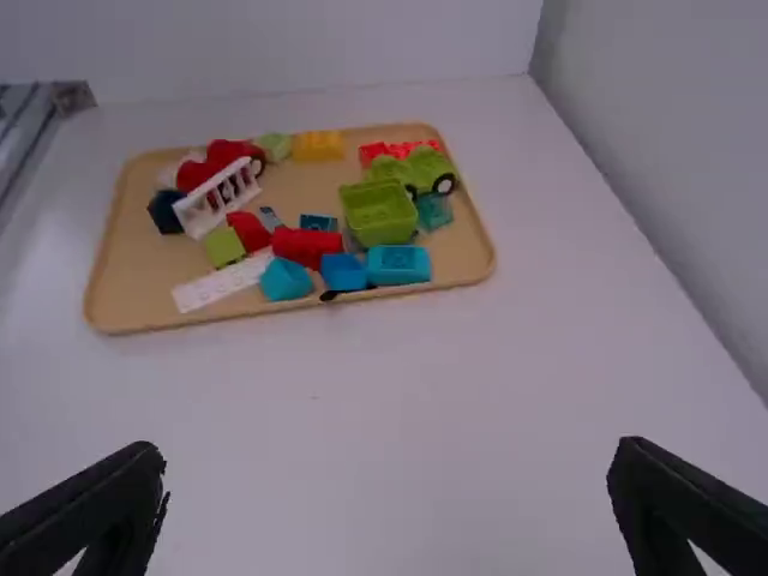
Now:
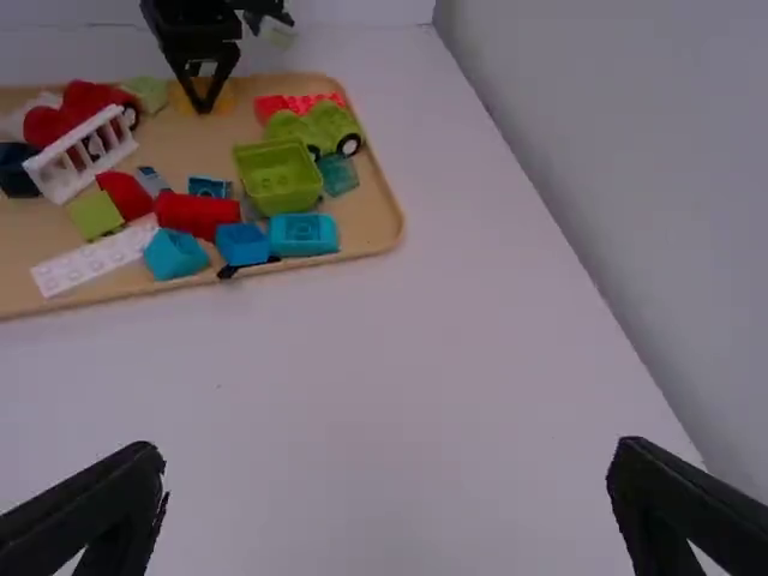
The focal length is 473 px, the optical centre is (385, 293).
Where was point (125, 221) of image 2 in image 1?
[246, 252]
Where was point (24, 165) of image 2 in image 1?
[173, 206]
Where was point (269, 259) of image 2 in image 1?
[366, 286]
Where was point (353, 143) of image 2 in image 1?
[447, 182]
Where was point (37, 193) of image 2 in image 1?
[181, 230]
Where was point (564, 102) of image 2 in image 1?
[664, 134]
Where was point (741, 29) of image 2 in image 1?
out of view
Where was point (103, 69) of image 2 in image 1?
[238, 129]
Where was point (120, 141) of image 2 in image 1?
[247, 186]
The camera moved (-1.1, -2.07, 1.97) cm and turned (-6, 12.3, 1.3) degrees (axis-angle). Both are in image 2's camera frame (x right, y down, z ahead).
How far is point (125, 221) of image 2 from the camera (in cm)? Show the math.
Match in image 1: (246, 252)
Lens distortion: small
Without the rotation = (246, 252) rotated by (6, -12.3, -1.3) degrees = (121, 200)
Parallax in y = 200 − 221 = -21 px
Pixels from centre = 200 − 293 = -93 px
Depth = (focal length × move down − pixels from centre × move ahead) ÷ parallax = (473 × (-2.07) − (-93) × 1.97) ÷ (-21) = (-979.11 − (-183.21)) ÷ (-21) = -795.9 ÷ (-21) = 37.9 cm
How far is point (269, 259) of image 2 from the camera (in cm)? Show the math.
Match in image 1: (366, 286)
Lens distortion: small
Without the rotation = (366, 286) rotated by (6, -12.3, -1.3) degrees = (260, 237)
Parallax in y = 237 − 259 = -22 px
Pixels from centre = 237 − 293 = -56 px
Depth = (focal length × move down − pixels from centre × move ahead) ÷ parallax = (473 × (-2.07) − (-56) × 1.97) ÷ (-22) = (-979.11 − (-110.32)) ÷ (-22) = -868.79 ÷ (-22) = 39.5 cm
